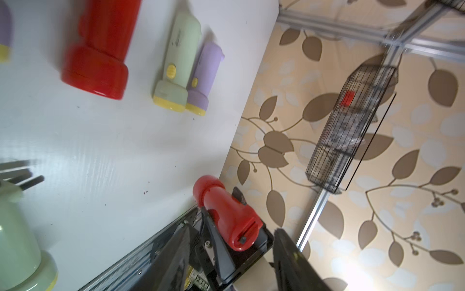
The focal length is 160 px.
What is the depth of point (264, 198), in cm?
73.8
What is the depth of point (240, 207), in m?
0.18
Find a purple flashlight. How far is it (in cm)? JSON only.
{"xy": [212, 56], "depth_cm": 28.8}
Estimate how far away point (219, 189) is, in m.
0.22
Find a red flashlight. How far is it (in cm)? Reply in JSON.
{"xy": [207, 192], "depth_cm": 22.8}
